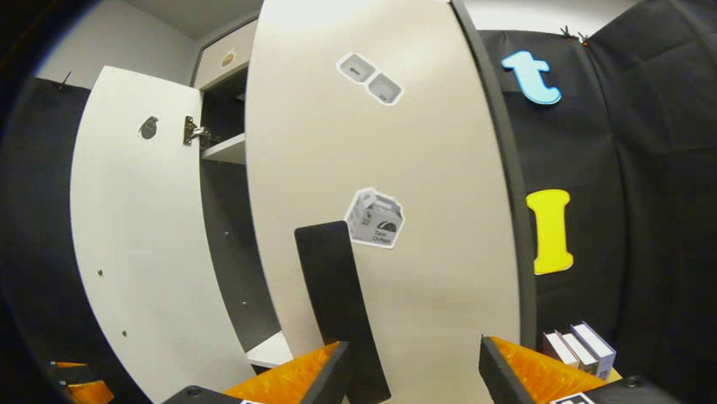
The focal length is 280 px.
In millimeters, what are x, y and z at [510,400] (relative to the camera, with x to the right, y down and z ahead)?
(53, 86, 67)

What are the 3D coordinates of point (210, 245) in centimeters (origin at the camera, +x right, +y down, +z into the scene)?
(-26.6, 8.1, 44.0)

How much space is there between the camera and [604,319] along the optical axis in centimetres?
72.3

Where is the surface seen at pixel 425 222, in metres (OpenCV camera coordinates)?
(0.069, 0.024, 0.280)

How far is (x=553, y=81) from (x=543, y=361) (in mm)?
1151

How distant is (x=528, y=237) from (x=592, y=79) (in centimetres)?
110.9

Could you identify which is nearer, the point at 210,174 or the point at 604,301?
the point at 210,174

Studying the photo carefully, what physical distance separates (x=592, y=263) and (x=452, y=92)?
3.259ft

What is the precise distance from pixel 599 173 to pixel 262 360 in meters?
1.228

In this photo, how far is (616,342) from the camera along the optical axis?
675mm

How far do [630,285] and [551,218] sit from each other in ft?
1.752

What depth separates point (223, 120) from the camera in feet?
1.697

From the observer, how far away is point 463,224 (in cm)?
27.7

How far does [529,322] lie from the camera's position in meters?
0.264

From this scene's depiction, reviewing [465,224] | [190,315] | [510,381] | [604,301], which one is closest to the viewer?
[510,381]

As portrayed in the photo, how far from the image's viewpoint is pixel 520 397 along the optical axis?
0.061m

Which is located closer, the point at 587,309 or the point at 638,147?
the point at 638,147

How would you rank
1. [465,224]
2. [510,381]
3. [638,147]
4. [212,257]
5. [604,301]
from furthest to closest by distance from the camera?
[604,301] > [638,147] > [212,257] > [465,224] > [510,381]

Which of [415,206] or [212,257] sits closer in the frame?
[415,206]

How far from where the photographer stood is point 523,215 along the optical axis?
10.60 inches

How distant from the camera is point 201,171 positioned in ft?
1.478

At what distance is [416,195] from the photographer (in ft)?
0.922

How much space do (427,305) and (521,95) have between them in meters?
0.937
